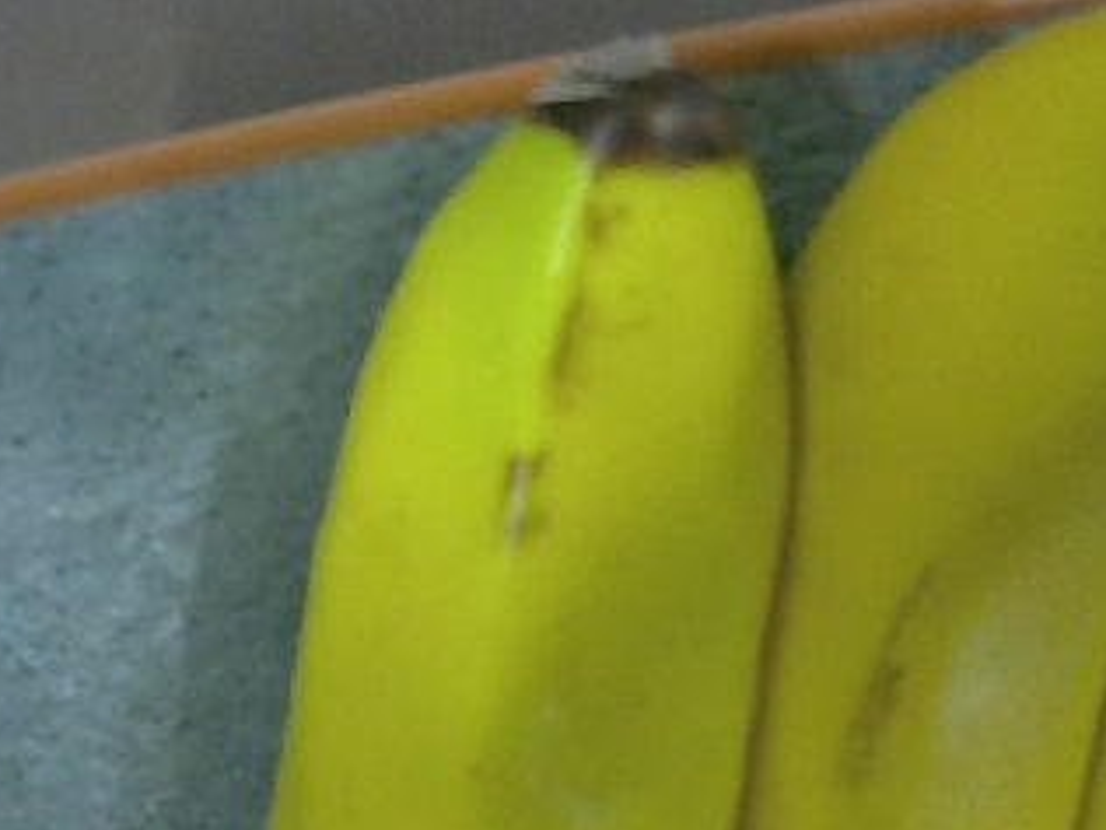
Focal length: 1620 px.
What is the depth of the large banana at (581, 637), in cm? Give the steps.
Real span ≈ 3.7 cm
Endpoints: (314, 598), (754, 663)
Span in the image = √((754 − 314)² + (663 − 598)²) = 445 px
Distance from the camera = focal length × real span / span in the image = 1620 × 3.7 / 445 = 13.5 cm
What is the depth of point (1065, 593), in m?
0.13
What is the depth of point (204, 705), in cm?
15.9
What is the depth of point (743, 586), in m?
0.14
